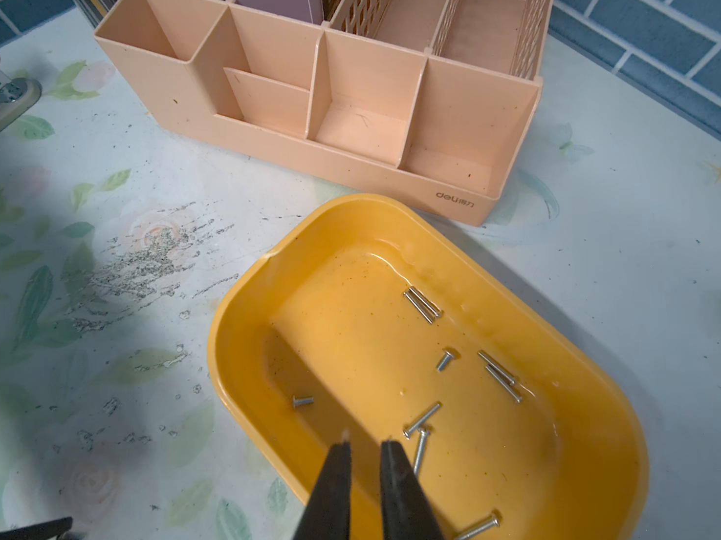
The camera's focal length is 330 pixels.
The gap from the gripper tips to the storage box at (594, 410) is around 19.2 centimeters.
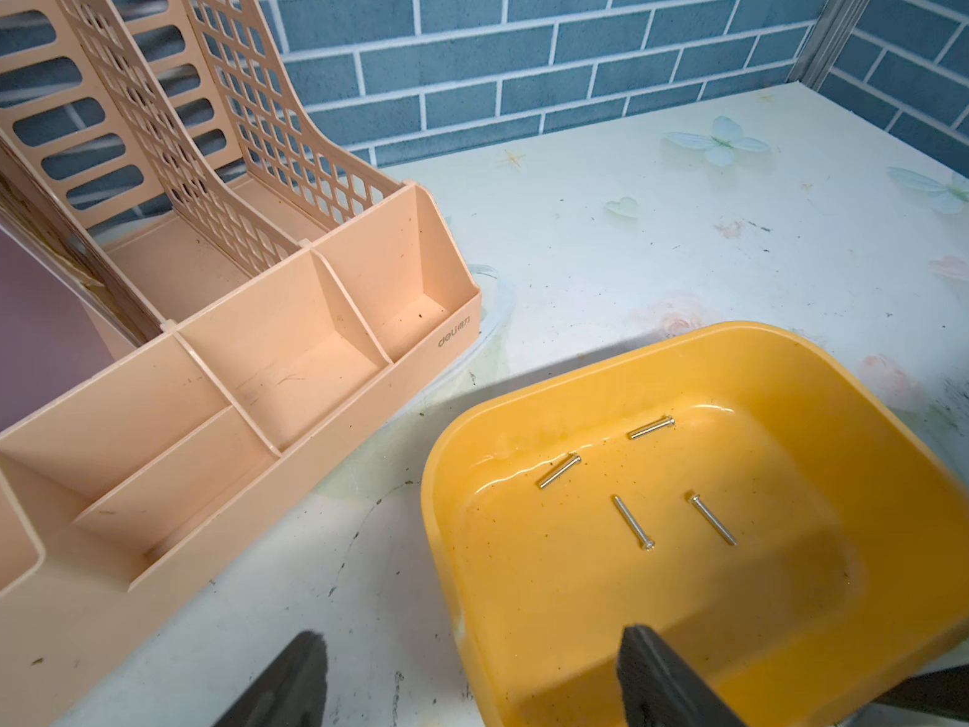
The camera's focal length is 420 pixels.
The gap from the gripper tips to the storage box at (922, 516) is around 24.8 centimeters.
